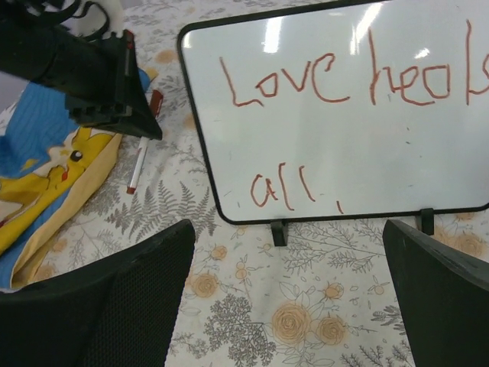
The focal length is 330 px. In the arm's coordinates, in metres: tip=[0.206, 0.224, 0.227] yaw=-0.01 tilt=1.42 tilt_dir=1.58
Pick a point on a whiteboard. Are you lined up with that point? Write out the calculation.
Whiteboard: pixel (352, 115)
Going straight down, the gripper lands at: (325, 316)
Error right in the image ≈ 0.042 m
Error up in the image ≈ 0.157 m
Image right, in the arm's axes = (cos(yaw), sin(yaw)) = (cos(-0.01), sin(-0.01)) = (1.000, -0.010)
Image up, in the arm's axes = (-sin(yaw), cos(yaw)) = (0.010, 1.000)
Move = error right × image right + error up × image up = 0.042 × (1.000, -0.010) + 0.157 × (0.010, 1.000) = (0.044, 0.157) m
New position = tip + move = (0.206, 0.224) + (0.044, 0.157) = (0.250, 0.381) m
Distance to move = √(0.044² + 0.157²) = 0.163 m
Lined up (within 0.02 m)? 0.163 ≥ 0.02, so no
